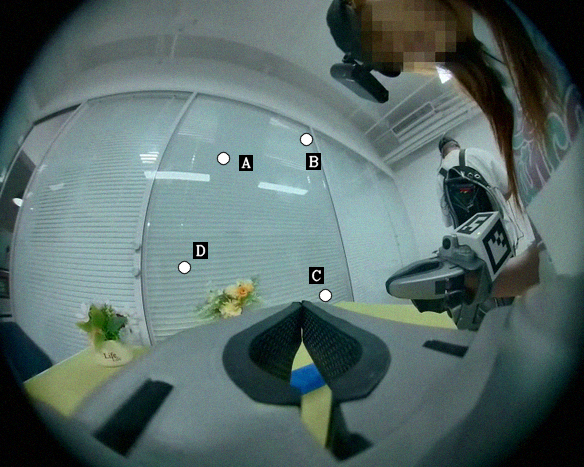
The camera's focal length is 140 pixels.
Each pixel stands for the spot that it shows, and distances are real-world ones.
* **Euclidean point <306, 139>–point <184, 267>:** 129cm
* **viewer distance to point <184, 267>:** 44cm
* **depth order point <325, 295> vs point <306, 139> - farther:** point <306, 139>
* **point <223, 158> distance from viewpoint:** 64cm
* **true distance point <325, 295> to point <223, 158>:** 95cm
